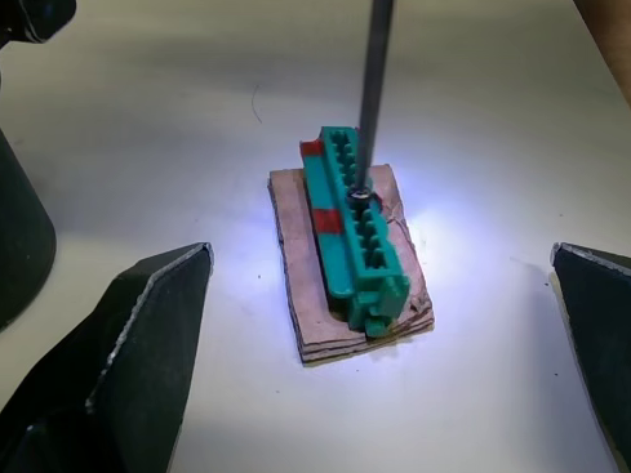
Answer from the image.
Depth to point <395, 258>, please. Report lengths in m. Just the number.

0.091

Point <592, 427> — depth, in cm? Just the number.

8.5

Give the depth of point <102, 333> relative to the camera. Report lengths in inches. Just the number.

2.6

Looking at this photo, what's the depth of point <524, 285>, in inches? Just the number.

4.1

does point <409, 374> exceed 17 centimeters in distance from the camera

No

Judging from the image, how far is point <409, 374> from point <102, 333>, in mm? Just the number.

54

